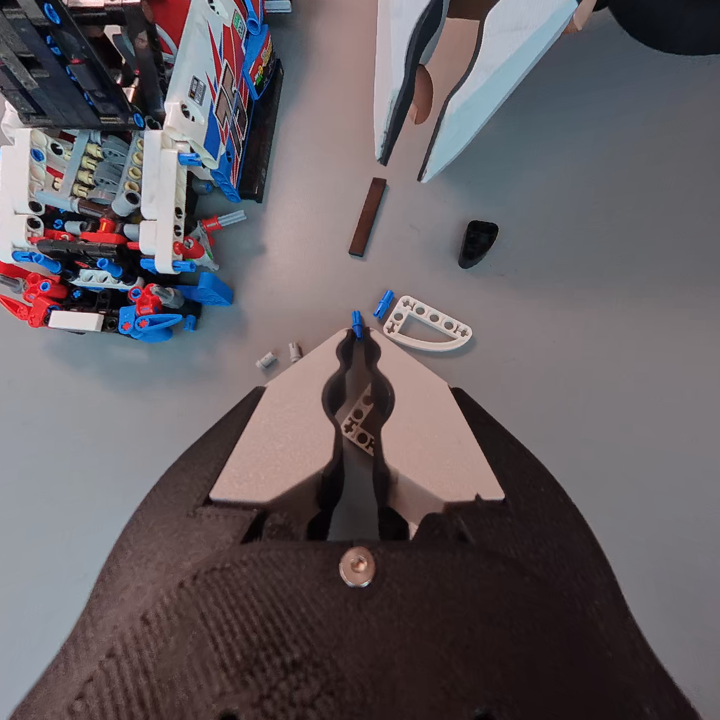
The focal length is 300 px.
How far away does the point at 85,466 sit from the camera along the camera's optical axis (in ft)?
0.504

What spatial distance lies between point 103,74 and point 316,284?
11.5 centimetres

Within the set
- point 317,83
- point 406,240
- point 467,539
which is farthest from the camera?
point 317,83

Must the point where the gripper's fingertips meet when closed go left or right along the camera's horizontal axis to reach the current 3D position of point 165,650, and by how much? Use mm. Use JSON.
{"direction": "left", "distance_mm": 27}

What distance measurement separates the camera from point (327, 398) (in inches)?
3.68

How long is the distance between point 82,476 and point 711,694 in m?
0.286

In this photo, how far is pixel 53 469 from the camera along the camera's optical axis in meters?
0.154

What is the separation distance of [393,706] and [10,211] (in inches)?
9.08

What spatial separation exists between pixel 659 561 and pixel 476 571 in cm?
13.9

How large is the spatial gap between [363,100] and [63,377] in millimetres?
236

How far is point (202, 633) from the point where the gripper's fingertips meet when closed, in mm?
124

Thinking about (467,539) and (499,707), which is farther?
(467,539)

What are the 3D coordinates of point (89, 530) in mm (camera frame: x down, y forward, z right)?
(83, 147, -132)

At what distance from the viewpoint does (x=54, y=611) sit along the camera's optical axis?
0.141 metres

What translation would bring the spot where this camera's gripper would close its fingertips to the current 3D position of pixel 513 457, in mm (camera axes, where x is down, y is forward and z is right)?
(38, -79, 38)

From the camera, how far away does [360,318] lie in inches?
6.11

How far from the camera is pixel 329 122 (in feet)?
0.605

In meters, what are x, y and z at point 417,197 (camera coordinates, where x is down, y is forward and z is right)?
(-0.092, 0.170, 0.032)

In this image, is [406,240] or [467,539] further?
[406,240]

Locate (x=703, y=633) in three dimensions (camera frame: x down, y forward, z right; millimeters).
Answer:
(108, 120, 136)

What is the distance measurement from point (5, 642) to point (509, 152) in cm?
35.2

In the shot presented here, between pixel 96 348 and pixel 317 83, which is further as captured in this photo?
pixel 317 83

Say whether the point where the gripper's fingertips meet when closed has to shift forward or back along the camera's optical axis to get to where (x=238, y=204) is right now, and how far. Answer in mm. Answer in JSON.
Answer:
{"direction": "forward", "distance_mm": 25}

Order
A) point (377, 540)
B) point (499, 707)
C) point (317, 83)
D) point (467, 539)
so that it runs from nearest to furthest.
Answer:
point (499, 707), point (467, 539), point (377, 540), point (317, 83)

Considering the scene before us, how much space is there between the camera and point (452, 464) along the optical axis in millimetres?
72

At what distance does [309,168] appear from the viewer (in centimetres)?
17.9

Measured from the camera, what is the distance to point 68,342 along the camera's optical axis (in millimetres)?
168
